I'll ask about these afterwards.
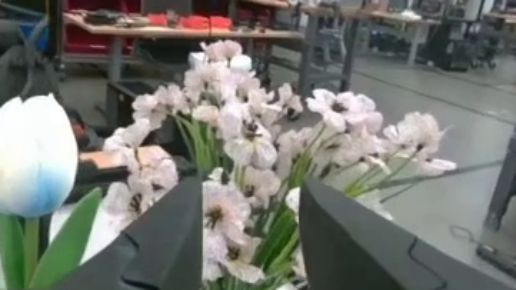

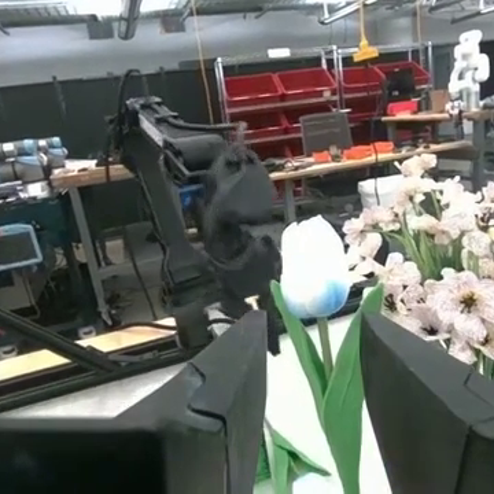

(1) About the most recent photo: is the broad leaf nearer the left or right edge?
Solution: right
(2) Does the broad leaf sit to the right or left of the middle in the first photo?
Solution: left
